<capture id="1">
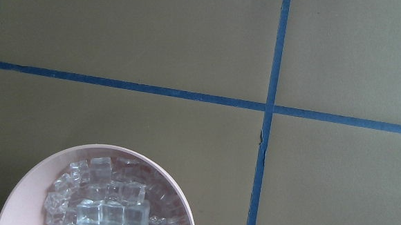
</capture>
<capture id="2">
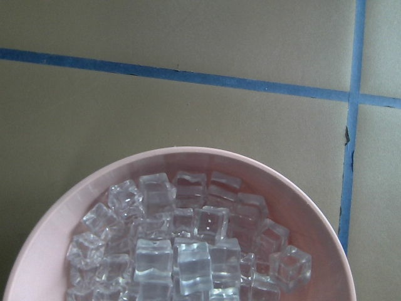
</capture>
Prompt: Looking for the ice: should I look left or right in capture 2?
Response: Right

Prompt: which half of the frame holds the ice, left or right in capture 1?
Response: Left

